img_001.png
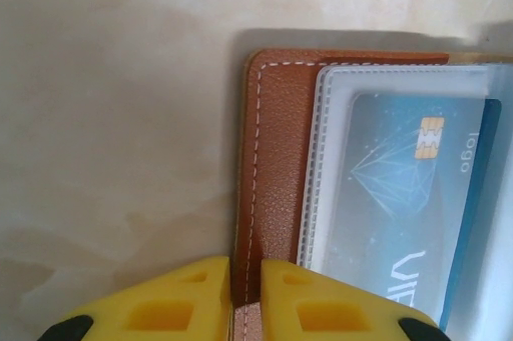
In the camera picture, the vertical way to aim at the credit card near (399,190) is up.
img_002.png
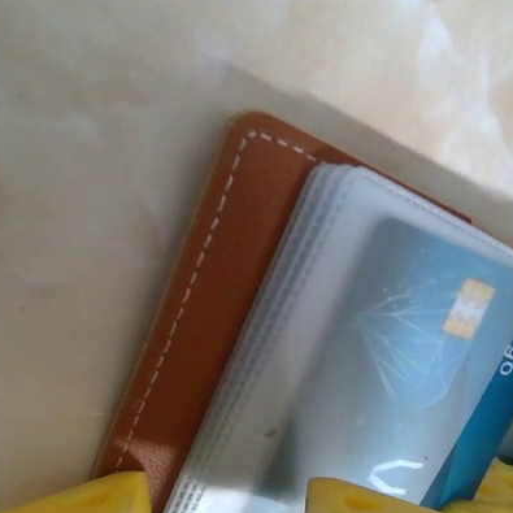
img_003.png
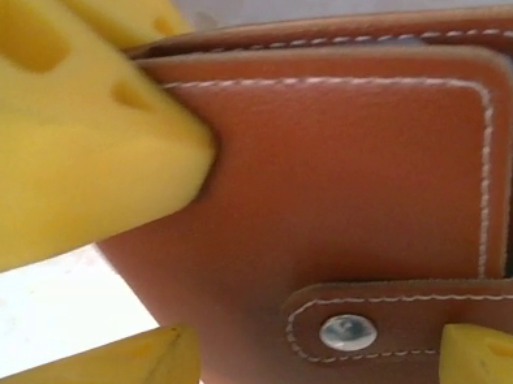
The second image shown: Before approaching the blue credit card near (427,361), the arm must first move 3.8 cm right and 2.1 cm up.
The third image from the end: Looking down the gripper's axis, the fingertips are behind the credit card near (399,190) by 1.5 cm.
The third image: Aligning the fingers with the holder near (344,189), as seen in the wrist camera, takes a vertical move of 3.6 cm up.
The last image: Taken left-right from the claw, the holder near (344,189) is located 0.3 cm right.
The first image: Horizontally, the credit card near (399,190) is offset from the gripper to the right.
